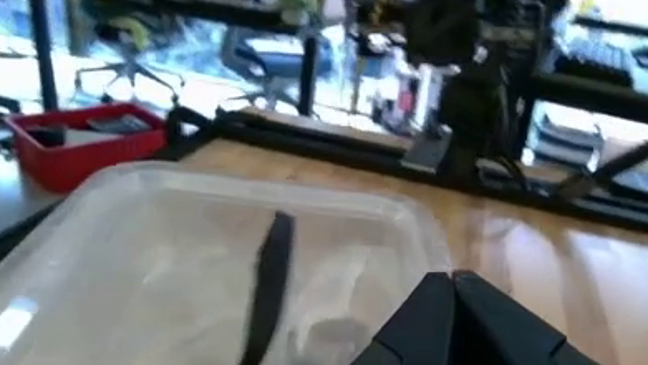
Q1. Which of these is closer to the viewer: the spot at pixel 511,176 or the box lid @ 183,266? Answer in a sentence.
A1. Between the spot at pixel 511,176 and the box lid @ 183,266, the one closer to the camera is the box lid @ 183,266.

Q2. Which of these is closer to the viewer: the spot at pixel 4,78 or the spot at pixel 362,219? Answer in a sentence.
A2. Between the spot at pixel 362,219 and the spot at pixel 4,78, the nearer to the camera turns out to be the spot at pixel 362,219.

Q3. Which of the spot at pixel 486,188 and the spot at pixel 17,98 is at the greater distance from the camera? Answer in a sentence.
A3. Of the spot at pixel 486,188 and the spot at pixel 17,98, the one sitting further away is the spot at pixel 17,98.

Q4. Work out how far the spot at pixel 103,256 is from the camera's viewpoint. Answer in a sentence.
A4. The estimated depth of the spot at pixel 103,256 from the camera is 11.4 inches.

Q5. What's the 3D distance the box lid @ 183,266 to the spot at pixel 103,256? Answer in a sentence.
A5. Taking depth into account, the box lid @ 183,266 and the spot at pixel 103,256 are 2.0 inches apart.

